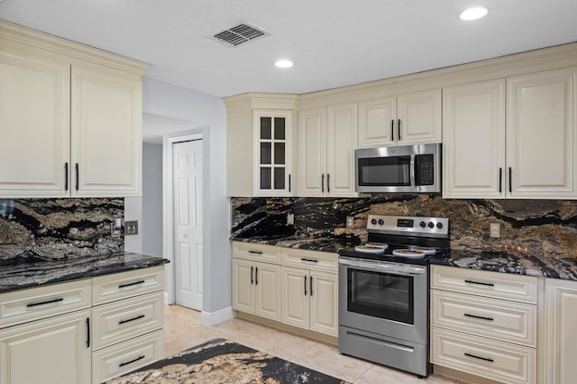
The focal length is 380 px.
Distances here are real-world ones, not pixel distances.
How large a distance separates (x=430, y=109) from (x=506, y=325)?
1.75 meters

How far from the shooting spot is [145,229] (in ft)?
19.3

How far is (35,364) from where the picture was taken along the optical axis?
2.18 metres

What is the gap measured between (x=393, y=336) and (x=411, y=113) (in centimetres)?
187

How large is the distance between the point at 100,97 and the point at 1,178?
0.85 metres

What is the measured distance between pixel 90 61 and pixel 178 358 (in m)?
2.33

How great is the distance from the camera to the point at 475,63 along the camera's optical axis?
297 centimetres

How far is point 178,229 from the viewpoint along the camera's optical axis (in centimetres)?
479

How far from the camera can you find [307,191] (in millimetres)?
3965

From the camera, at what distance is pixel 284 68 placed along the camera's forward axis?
315 centimetres

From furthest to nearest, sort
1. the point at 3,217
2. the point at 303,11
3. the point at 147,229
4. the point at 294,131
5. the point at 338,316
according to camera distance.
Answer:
the point at 147,229 > the point at 294,131 > the point at 338,316 > the point at 3,217 > the point at 303,11

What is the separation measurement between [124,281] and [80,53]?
162 centimetres

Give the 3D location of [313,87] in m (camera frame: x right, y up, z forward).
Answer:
(0.25, 1.02, 3.72)

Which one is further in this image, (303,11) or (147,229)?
(147,229)

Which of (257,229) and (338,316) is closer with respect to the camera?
(338,316)

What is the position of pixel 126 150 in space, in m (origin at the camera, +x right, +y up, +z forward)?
(-1.24, 0.32, 2.91)

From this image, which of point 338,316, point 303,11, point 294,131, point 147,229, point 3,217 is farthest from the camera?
point 147,229

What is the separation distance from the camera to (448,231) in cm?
334

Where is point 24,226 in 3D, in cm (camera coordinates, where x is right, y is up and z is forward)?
(-187, -24, 269)

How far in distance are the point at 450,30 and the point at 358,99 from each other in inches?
51.0

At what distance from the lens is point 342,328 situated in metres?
3.27

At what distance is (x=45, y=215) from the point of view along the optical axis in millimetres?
2804
